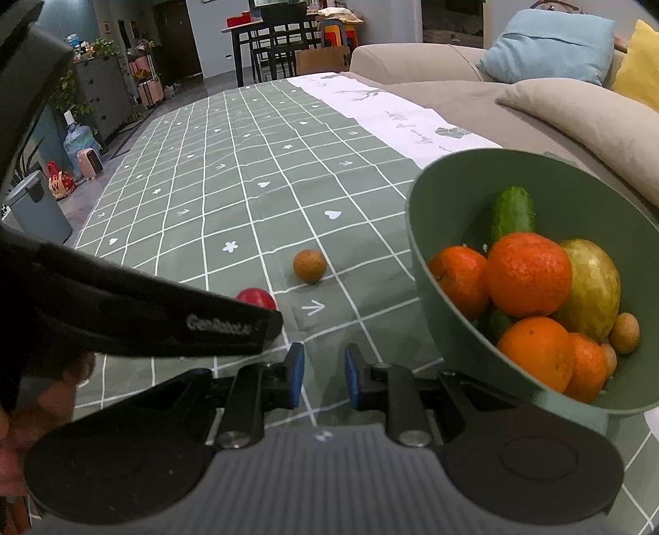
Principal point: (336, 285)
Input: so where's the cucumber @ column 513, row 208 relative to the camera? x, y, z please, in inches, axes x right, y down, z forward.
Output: (4.9, -1.8, 6.8)
